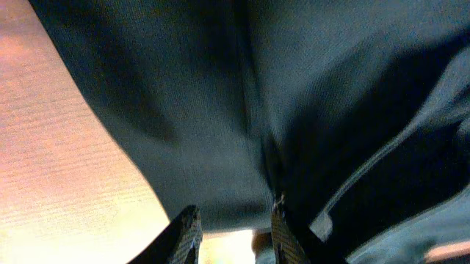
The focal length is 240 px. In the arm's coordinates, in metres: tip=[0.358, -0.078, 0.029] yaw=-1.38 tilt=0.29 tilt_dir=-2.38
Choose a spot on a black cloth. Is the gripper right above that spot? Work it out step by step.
Black cloth: pixel (261, 98)
Where the gripper would land: (223, 151)
Offset right in the picture ≈ 0.018 m
Offset up in the picture ≈ 0.031 m
Picture right, in the arm's axes = (cos(yaw), sin(yaw)) = (cos(-1.38), sin(-1.38)) = (0.190, -0.982)
Picture up, in the arm's axes = (-sin(yaw), cos(yaw)) = (0.982, 0.190)
Move = offset right * picture right + offset up * picture up = 0.018 * (0.190, -0.982) + 0.031 * (0.982, 0.190) = (0.034, -0.012) m
Target = tip + move = (0.358, -0.078) + (0.034, -0.012) = (0.392, -0.090) m
Distance to move = sqrt(0.034^2 + (-0.012)^2) = 0.036 m
Lined up (within 0.02 m)? 0.036 >= 0.02, so no
